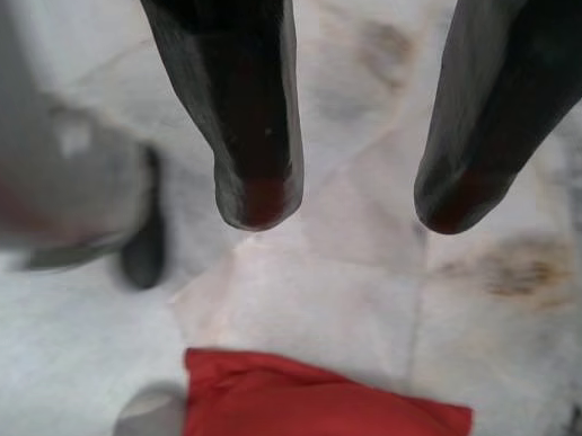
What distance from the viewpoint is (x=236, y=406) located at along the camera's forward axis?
0.490m

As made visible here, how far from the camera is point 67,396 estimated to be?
1.799ft

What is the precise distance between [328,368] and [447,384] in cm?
17.7

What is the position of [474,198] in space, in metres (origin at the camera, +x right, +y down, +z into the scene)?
(0.034, -0.004, 0.080)

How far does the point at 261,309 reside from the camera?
60.1cm

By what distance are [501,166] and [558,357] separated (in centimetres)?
73.9

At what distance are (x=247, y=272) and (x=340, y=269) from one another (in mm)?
129

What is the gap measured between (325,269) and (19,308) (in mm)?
383

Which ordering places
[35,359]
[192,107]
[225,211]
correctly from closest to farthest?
[192,107]
[225,211]
[35,359]

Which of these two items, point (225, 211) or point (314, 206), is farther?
point (314, 206)

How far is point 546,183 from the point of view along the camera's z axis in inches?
27.89

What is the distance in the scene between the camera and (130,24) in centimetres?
62.6

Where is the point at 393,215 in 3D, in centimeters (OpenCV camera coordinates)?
(15.1, -0.3, 64.9)

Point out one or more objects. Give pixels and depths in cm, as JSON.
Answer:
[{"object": "pillow", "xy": [319, 429], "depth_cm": 47.0}]

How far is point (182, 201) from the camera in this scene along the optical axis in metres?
0.605

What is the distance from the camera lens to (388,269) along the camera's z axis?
2.086 feet

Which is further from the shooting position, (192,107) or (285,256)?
(285,256)

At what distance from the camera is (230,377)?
21.35 inches
